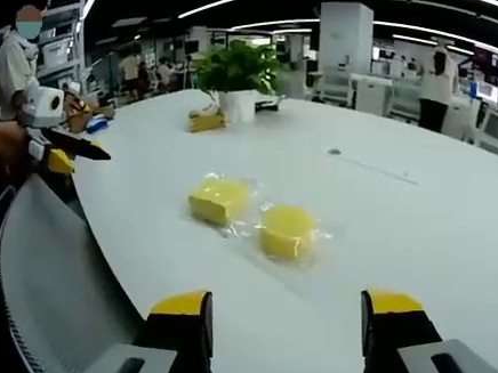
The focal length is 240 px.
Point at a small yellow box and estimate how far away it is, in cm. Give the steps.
Position in the image: (288, 226)
Endpoints: (260, 230), (311, 235)
Size in pixels = √((311 - 260)² + (235 - 230)²) = 51 px
Actual size ≈ 7.3 cm
Distance = focal length × actual size / size in pixels = 240 × 7.3 / 51 = 34.4 cm
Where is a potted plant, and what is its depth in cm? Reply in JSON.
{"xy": [234, 72], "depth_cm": 74.6}
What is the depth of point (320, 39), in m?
4.801
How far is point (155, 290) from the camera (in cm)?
26.8
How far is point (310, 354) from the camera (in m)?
0.210
